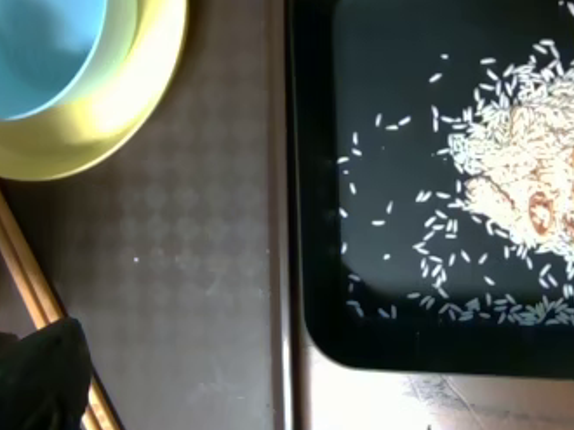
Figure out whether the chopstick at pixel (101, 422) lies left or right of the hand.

Left.

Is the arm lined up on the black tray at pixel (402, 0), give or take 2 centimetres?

No.

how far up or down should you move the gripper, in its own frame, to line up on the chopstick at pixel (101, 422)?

You'd move 20 centimetres down.

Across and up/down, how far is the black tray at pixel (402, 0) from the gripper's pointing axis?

Shift 3 centimetres right and 3 centimetres up.

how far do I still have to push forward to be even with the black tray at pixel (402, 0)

21 centimetres ahead.

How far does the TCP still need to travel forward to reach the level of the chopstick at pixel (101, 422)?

Something like 16 centimetres.

